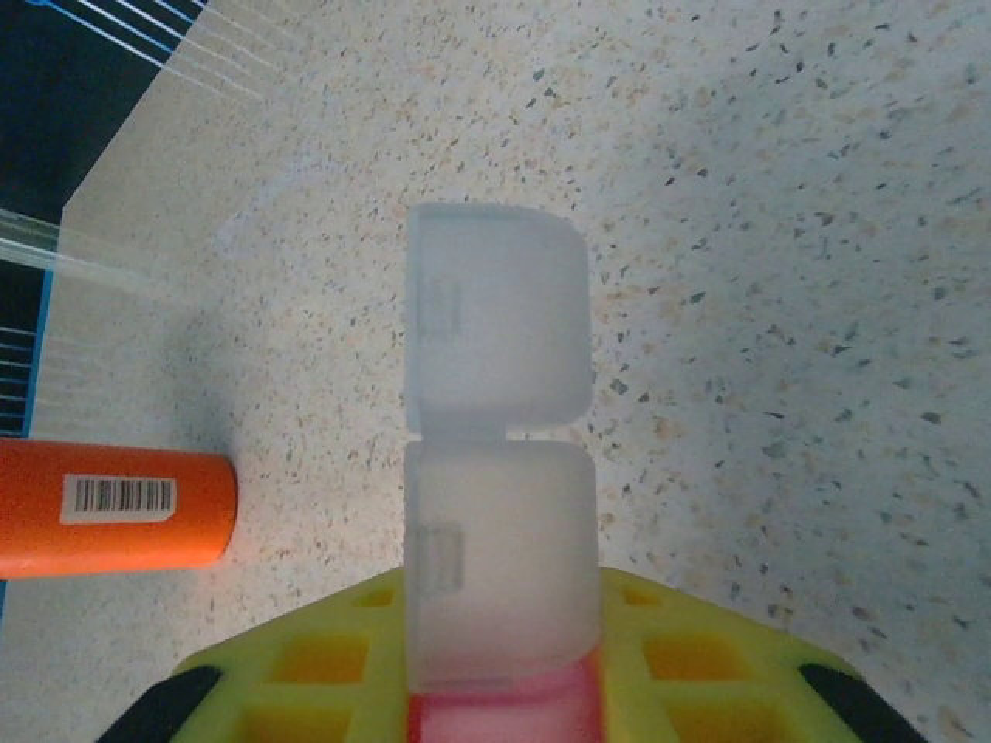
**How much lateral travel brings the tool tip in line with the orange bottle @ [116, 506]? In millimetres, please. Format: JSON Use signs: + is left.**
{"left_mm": 149}

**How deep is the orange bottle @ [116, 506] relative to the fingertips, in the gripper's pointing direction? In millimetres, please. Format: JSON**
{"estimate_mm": 117}

